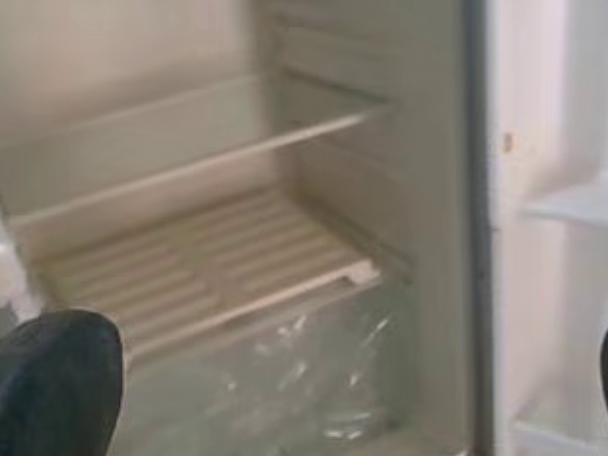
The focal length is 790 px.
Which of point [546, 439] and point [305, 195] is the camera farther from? point [305, 195]
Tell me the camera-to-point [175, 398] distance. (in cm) around 77.0 cm
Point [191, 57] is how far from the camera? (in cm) around 93.0 cm
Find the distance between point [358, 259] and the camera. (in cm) around 82.7 cm
